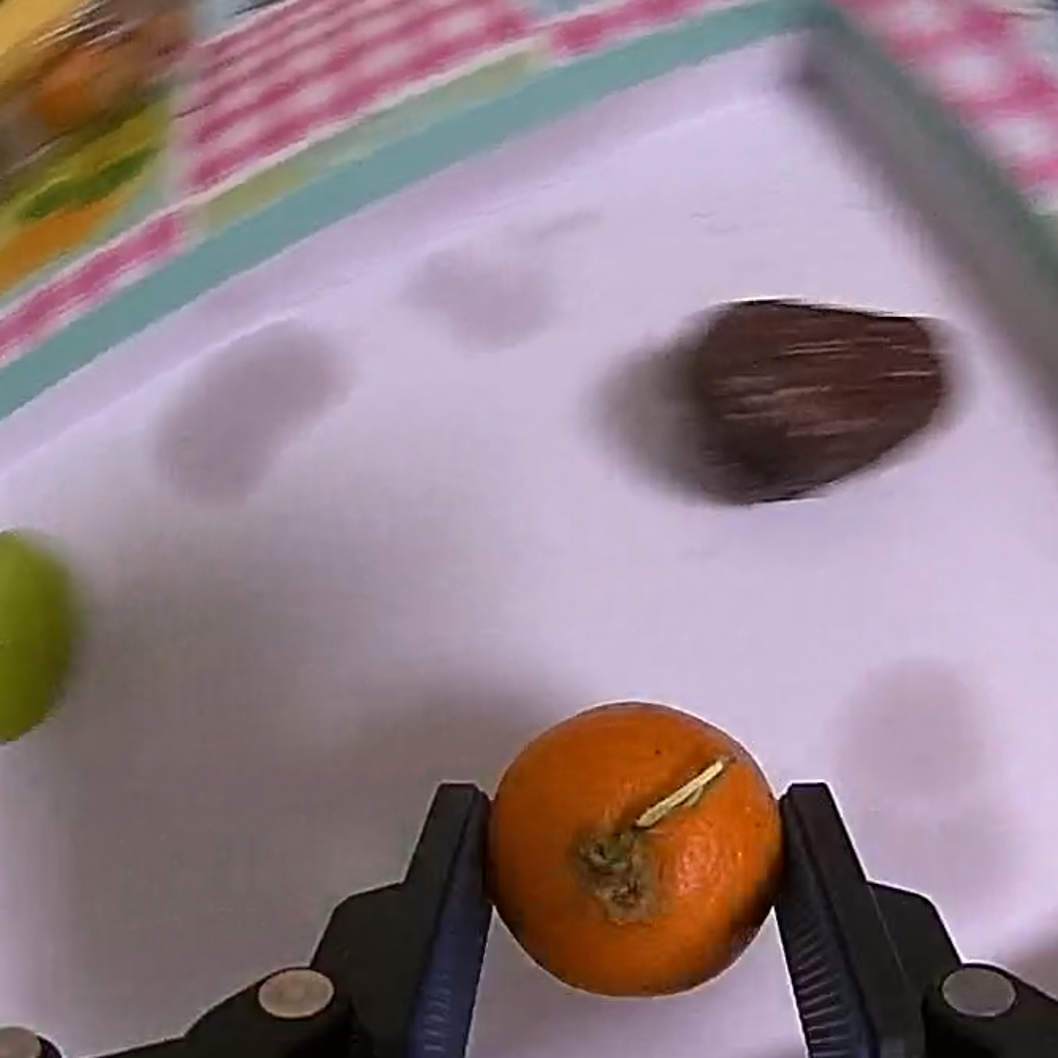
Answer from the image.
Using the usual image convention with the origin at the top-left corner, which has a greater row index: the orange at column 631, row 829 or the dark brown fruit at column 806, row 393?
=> the orange
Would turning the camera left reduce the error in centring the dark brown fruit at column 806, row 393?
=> no
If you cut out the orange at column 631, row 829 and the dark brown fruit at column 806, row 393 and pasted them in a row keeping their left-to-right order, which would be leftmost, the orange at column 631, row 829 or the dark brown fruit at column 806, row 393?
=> the orange
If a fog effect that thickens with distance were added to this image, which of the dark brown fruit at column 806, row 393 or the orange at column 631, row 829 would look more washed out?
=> the dark brown fruit
